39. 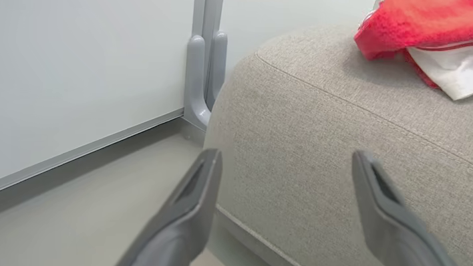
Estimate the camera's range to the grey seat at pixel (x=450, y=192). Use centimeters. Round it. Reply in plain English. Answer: The grey seat at pixel (x=450, y=192) sits 26 centimeters from the camera.
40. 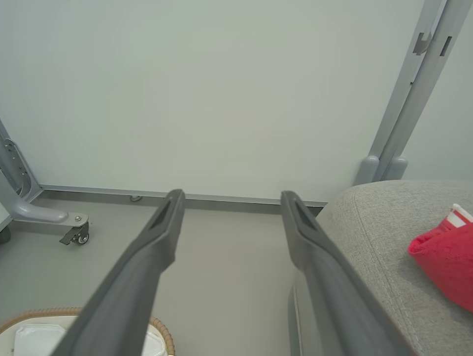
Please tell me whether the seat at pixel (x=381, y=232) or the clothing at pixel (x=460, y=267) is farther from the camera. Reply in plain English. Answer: For the seat at pixel (x=381, y=232) versus the clothing at pixel (x=460, y=267), the deeper object is the seat.
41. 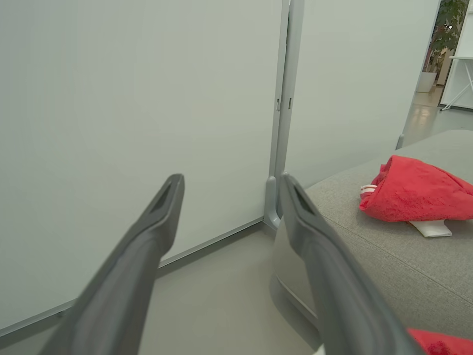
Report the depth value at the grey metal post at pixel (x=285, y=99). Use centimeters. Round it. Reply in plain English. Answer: From the viewpoint of this photo, the grey metal post at pixel (x=285, y=99) is 76 centimeters away.
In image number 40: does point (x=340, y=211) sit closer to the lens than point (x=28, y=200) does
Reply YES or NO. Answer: YES
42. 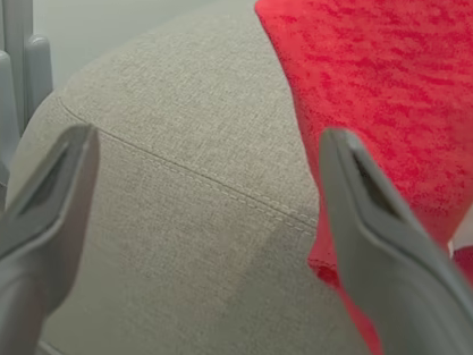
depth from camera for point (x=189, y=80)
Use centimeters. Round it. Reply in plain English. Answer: The distance from the camera to point (x=189, y=80) is 42 centimeters.
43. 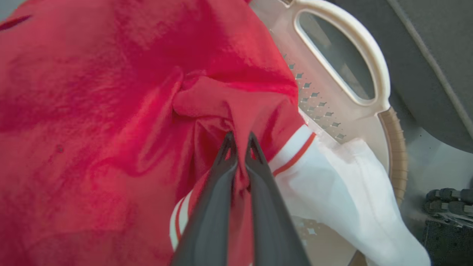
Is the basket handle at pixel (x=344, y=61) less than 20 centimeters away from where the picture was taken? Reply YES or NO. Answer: NO
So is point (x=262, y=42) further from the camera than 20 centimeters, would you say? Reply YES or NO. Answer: NO
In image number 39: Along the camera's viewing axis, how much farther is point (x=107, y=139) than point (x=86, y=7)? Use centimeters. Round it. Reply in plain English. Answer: Seen from the camera, point (x=107, y=139) lies further off than point (x=86, y=7) by about 14 centimeters.
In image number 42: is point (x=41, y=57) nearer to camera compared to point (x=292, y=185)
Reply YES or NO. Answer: NO
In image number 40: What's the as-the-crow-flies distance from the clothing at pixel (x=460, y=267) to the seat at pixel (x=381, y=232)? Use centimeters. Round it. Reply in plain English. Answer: The actual distance between the clothing at pixel (x=460, y=267) and the seat at pixel (x=381, y=232) is close to 9 centimeters.
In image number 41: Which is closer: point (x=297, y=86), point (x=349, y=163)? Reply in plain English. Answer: Of point (x=297, y=86) and point (x=349, y=163), the shallower in depth is point (x=297, y=86).
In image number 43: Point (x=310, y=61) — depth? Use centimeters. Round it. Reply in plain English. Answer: Seen from the camera, point (x=310, y=61) lies at a depth of 17 centimeters.
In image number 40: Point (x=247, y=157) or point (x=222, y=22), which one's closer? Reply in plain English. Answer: Point (x=222, y=22) and point (x=247, y=157) differ in depth, and the closer of them is point (x=222, y=22).
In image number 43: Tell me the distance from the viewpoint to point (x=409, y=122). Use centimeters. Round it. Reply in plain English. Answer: From the look of it, point (x=409, y=122) is 35 centimeters from the camera.
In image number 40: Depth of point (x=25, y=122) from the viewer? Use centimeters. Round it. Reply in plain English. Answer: Relative to the camera, point (x=25, y=122) sits at a depth of 59 centimeters.
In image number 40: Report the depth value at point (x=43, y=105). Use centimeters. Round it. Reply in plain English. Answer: Relative to the camera, point (x=43, y=105) sits at a depth of 56 centimeters.
